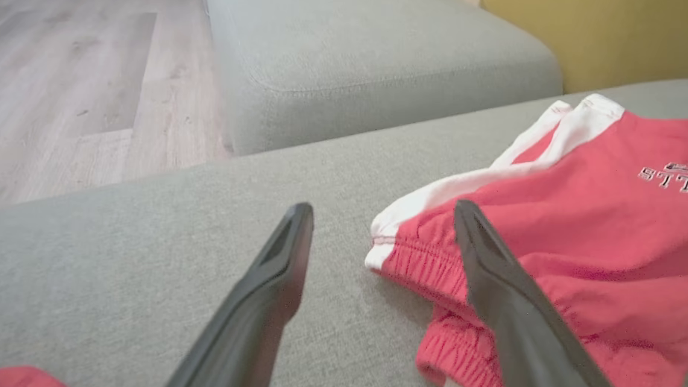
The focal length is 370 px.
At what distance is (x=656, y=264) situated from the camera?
6.14 inches

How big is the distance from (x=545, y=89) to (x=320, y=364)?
2.070ft

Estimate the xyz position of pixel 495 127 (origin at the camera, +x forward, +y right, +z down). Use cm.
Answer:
(32.8, 14.2, -6.2)

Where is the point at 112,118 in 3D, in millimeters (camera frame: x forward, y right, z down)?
(1090, -660, -216)

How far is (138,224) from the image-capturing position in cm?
24.6

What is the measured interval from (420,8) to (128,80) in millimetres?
1065

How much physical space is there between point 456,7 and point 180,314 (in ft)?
2.494

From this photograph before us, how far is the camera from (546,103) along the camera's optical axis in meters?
0.383

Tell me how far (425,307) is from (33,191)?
99.0 cm

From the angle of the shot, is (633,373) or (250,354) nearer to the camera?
(250,354)

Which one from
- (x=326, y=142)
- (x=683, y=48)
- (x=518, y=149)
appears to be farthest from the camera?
(x=683, y=48)

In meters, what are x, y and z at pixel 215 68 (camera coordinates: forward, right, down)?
(1.345, -0.461, -0.450)

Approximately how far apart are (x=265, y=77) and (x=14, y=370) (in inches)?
16.79

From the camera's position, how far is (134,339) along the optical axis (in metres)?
0.179

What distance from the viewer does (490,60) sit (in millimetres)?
558

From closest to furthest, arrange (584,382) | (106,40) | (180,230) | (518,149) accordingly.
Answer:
1. (584,382)
2. (180,230)
3. (518,149)
4. (106,40)

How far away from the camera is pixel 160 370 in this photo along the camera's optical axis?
0.548 feet

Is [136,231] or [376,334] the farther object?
[136,231]

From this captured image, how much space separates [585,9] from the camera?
58.1 centimetres

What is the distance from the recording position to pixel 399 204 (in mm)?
182

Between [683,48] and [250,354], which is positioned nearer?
[250,354]

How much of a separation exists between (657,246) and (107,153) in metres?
1.097

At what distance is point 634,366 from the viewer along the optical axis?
126mm
